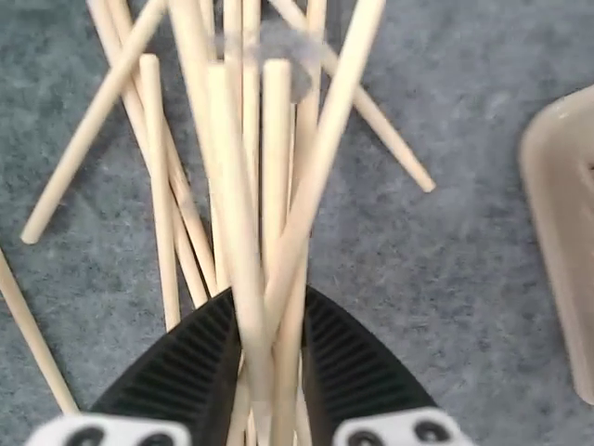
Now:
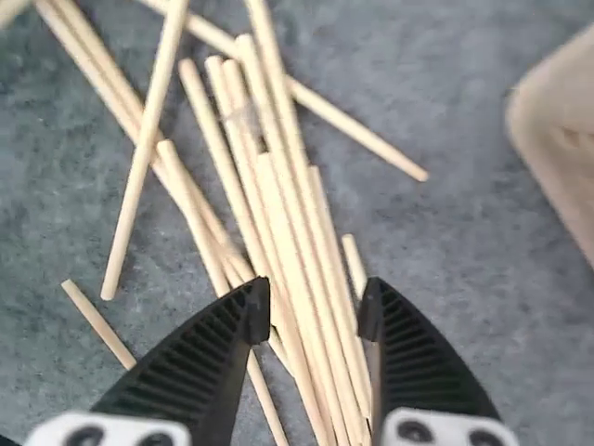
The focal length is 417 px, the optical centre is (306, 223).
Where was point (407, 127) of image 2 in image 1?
[418, 121]
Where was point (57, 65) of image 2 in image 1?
out of view
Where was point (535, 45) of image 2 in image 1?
[567, 71]
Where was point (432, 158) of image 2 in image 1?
[436, 162]
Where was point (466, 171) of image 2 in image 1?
[465, 186]
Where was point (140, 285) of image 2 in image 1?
[61, 226]
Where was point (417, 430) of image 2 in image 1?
on the gripper
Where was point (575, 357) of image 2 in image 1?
[518, 408]
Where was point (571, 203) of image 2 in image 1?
[560, 246]
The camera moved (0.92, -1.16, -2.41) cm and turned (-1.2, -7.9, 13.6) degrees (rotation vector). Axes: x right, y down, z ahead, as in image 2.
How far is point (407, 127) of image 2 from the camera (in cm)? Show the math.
Same point in image 1: (418, 121)
Lens distortion: small
With the camera's turn undone = (418, 121) rotated by (1.2, 7.9, -13.6) degrees = (453, 75)
Shift in y = 75 − 127 = -52 px
Pixels from centre = 75 − 223 = -148 px
Depth = (focal length × move down − pixels from centre × move ahead) / shift = (417 × (-1.16) − (-148) × (-2.41)) / (-52) = (-483.72 − 356.68) / (-52) = -840.4 / (-52) = 16.2 cm
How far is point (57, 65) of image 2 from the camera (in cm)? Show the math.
Same point in image 1: out of view, so can't triangulate
Depth by eye ≈ 15.4 cm
